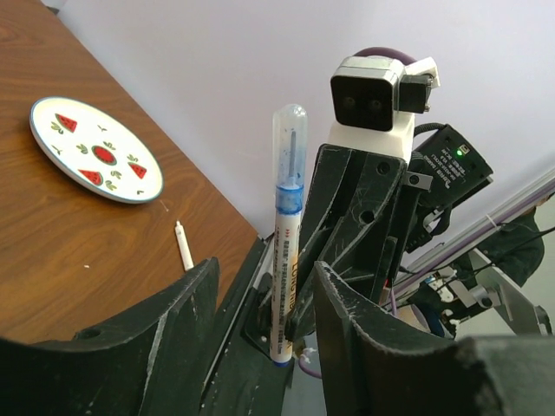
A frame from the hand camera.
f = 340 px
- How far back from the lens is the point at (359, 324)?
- 0.079 meters
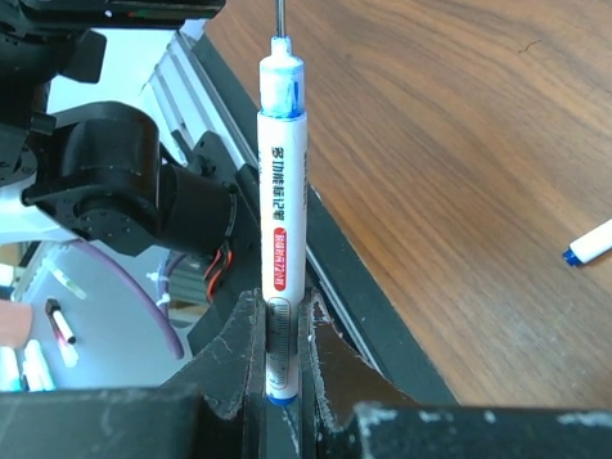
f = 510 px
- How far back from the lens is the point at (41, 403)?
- 0.033 meters
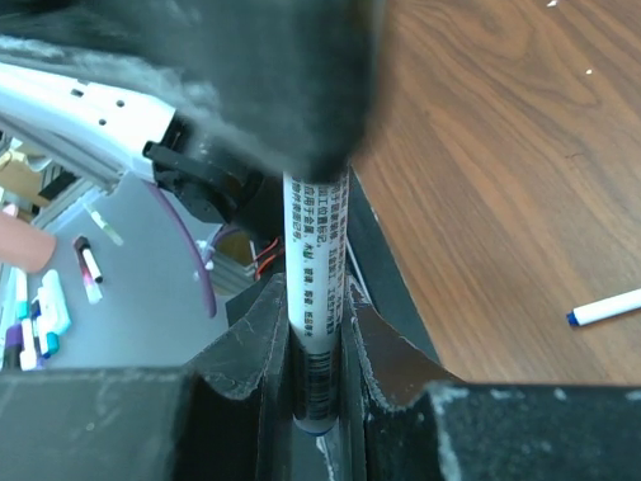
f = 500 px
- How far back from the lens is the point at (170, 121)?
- 0.357 meters
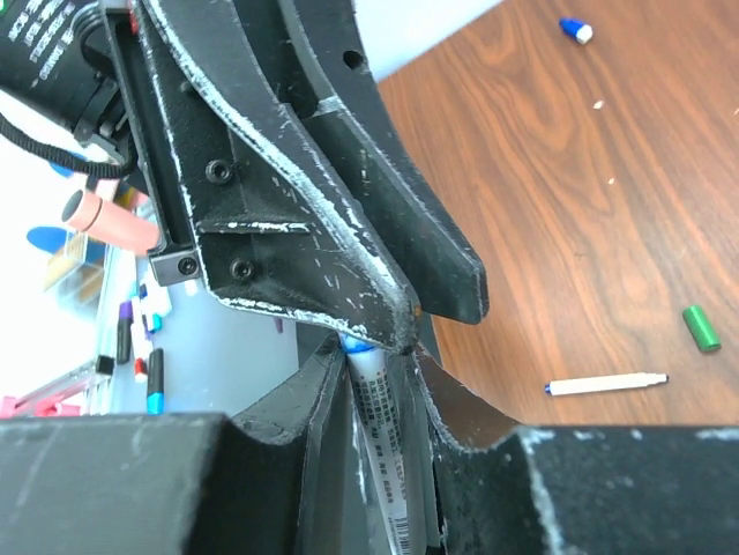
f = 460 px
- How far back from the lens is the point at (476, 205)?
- 0.464 meters
